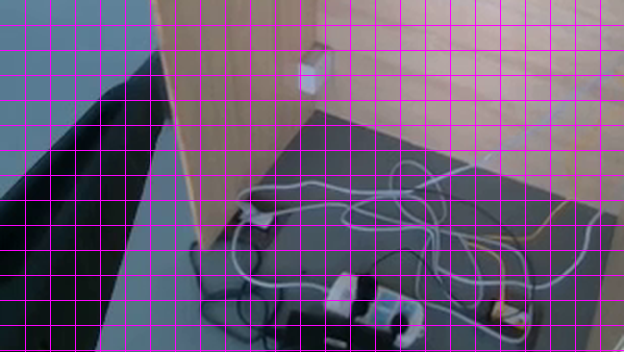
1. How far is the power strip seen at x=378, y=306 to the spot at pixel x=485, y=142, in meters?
0.44 m
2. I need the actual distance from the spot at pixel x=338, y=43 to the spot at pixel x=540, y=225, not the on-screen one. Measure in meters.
0.57 m
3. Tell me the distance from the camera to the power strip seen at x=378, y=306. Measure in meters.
1.26 m
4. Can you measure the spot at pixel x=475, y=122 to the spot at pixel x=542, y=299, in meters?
0.39 m
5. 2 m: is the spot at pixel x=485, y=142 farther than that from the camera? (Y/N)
N
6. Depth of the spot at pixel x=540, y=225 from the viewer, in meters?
1.38 m
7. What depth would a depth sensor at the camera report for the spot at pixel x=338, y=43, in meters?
1.43 m
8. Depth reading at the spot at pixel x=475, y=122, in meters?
1.41 m
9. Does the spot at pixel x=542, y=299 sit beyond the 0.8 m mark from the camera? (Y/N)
Y
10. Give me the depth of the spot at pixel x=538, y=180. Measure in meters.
1.44 m
